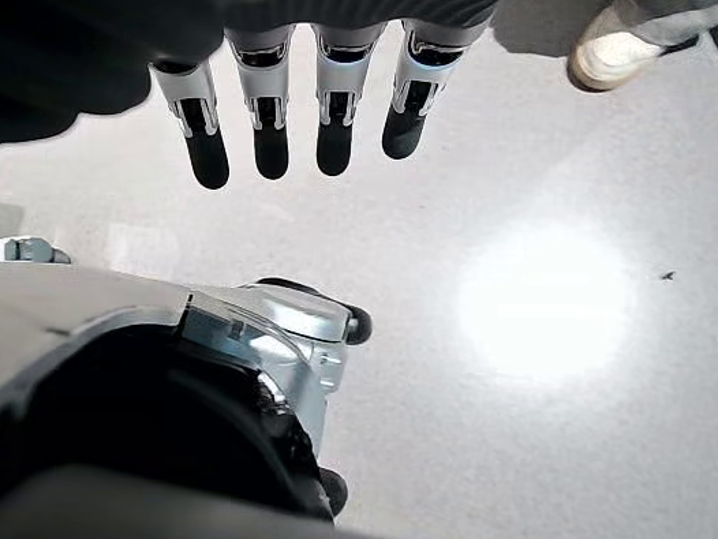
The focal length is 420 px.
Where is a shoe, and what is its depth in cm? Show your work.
Position in the image: (610, 55)
Endpoints: (584, 33), (635, 75)
Size in the image = √((635 - 584)² + (75 - 33)²) = 66 px
True size ≈ 9.0 cm
Distance from the camera = focal length × true size / size in the image = 420 × 9.0 / 66 = 57.3 cm
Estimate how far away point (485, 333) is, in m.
0.58
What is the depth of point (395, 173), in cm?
65.7
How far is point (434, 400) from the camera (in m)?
0.58
